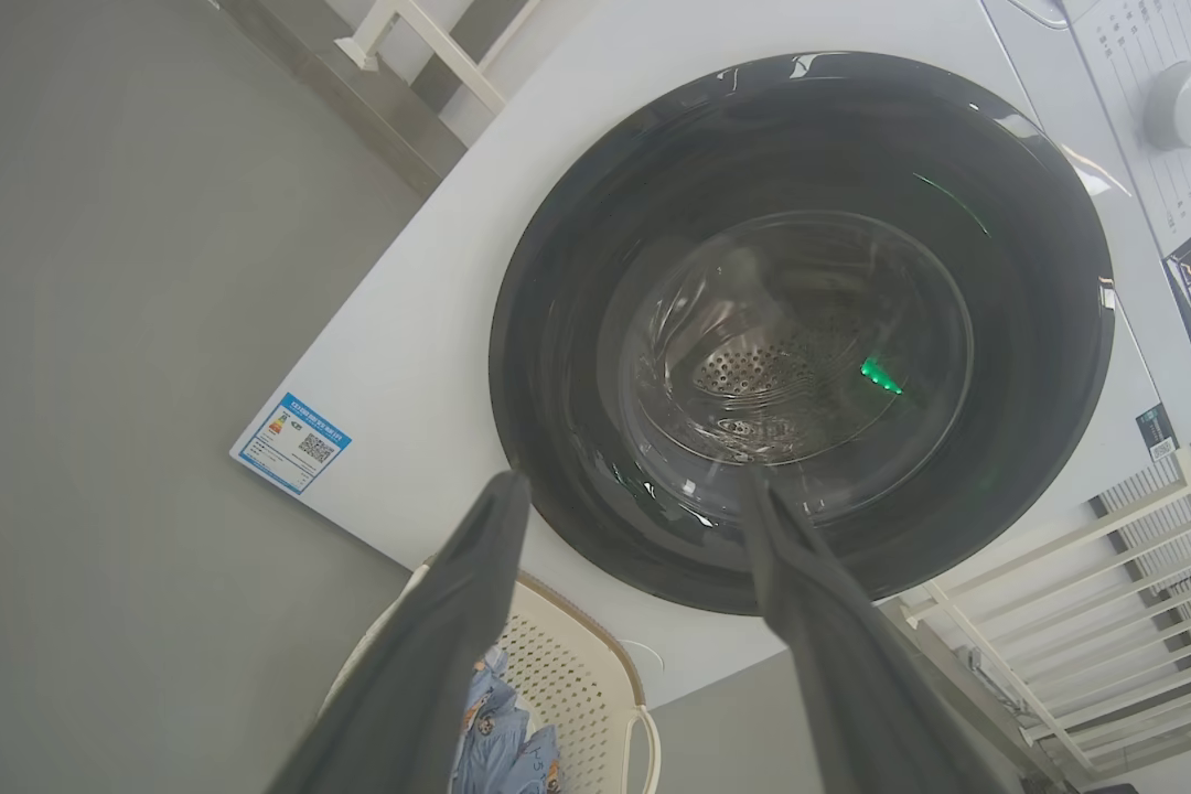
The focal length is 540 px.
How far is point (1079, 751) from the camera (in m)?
2.19
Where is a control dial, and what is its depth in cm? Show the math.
Position in the image: (1189, 103)
Edge pixels: (1182, 60), (1184, 147)
Size in pixels = √((1184 − 1182)² + (147 − 60)²) = 87 px
Actual size ≈ 5.5 cm
Depth = focal length × actual size ÷ size in pixels = 540 × 5.5 ÷ 87 = 34.1 cm
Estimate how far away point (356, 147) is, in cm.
107.6
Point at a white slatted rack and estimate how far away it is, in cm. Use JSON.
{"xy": [1100, 597], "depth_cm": 175.5}
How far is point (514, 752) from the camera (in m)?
0.51
